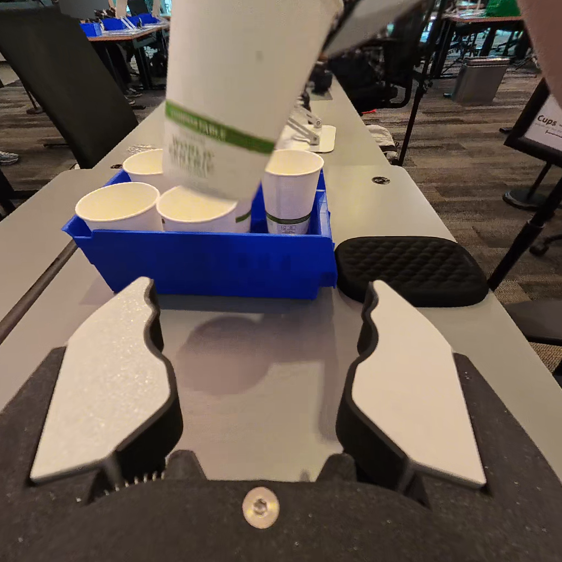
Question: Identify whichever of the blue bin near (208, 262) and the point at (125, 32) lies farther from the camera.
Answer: The point at (125, 32).

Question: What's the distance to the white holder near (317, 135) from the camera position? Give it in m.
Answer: It's 0.846 m away.

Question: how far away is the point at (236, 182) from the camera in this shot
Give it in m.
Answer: 0.182 m from the camera.

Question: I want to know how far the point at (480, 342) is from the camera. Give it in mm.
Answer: I'd estimate 335 mm.

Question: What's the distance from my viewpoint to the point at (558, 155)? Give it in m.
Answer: The point at (558, 155) sits about 0.637 m away.

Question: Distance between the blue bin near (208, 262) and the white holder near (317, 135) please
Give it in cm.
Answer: approx 65.7 cm

